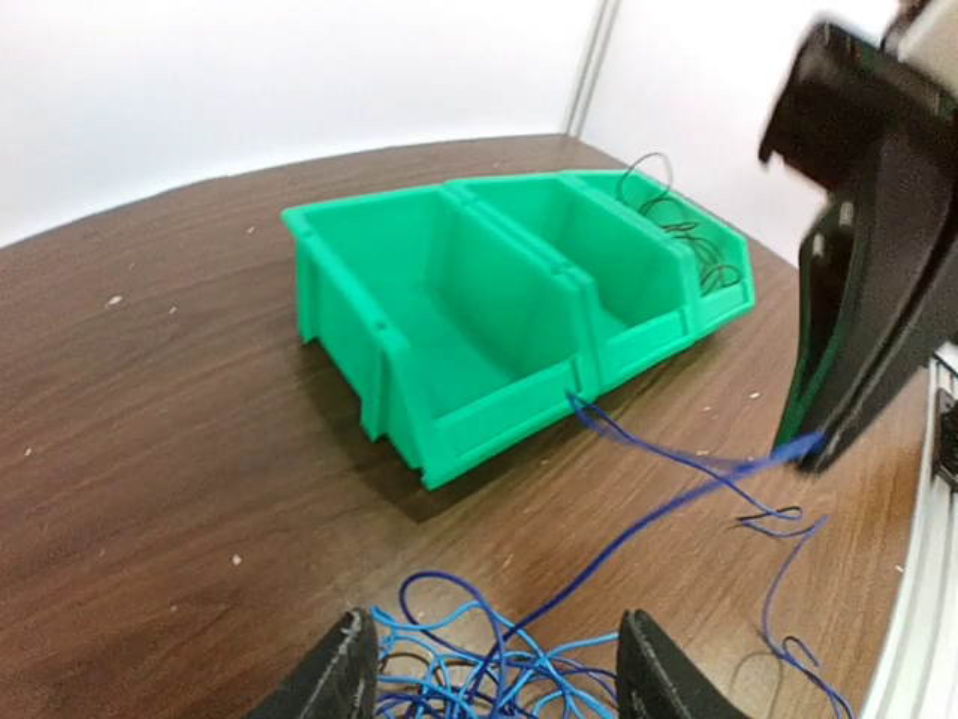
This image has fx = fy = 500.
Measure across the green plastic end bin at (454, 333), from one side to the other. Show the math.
Actual span ~ 13.6 cm
Edge pixels: (335, 363), (534, 252)
Span in the image = sqrt((534 - 335)**2 + (363 - 252)**2) = 228 px
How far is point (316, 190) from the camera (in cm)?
47.4
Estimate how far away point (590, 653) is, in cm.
20.5
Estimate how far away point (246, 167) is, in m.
0.495
